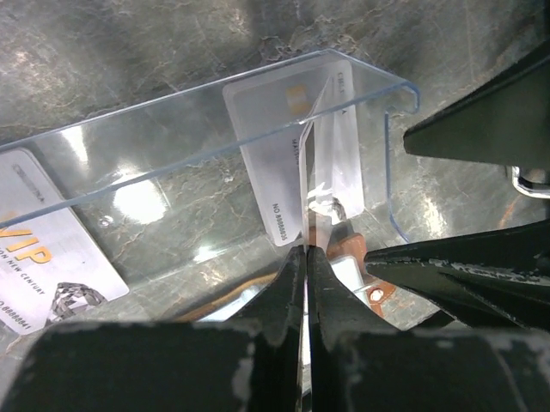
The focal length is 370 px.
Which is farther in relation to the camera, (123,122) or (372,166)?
(372,166)

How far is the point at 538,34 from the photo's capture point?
202 mm

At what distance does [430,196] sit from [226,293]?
14.9 cm

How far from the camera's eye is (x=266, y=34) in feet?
0.523

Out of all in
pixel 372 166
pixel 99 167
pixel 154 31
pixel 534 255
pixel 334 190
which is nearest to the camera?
pixel 534 255

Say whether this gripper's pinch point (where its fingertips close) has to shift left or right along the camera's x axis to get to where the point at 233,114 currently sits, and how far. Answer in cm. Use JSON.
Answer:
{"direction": "left", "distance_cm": 3.2}

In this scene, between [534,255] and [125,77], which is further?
[125,77]

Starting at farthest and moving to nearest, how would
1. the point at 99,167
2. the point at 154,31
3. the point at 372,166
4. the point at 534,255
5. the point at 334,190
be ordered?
the point at 372,166 > the point at 334,190 > the point at 99,167 > the point at 154,31 > the point at 534,255

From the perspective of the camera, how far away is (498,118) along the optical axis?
0.489 ft

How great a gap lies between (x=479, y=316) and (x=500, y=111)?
0.084 m

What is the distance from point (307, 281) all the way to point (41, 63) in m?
0.123

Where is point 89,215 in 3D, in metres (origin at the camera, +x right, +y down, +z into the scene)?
(-0.085, 0.005, 0.180)

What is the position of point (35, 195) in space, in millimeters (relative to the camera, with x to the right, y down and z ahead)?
(-98, -4, 163)

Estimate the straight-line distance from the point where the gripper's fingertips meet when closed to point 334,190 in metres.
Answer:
0.054

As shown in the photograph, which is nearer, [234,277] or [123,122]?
[123,122]

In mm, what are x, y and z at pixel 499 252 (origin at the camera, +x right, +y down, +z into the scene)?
(63, 13, 99)

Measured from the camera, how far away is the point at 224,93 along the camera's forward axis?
16.7 centimetres

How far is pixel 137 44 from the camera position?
5.81 inches

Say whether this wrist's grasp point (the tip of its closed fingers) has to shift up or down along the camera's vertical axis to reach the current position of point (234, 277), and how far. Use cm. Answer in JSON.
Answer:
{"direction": "down", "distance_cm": 2.4}

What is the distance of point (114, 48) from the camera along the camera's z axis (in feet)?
0.480

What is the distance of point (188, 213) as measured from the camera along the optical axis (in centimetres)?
19.5

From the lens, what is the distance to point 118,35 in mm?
145

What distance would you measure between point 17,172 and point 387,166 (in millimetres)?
181

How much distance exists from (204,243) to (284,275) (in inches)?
4.25

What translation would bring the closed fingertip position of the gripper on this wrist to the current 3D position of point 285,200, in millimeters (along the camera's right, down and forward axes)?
(-7, -22, 57)

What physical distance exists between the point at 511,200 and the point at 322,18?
0.722ft

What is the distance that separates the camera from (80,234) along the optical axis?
17.7 centimetres
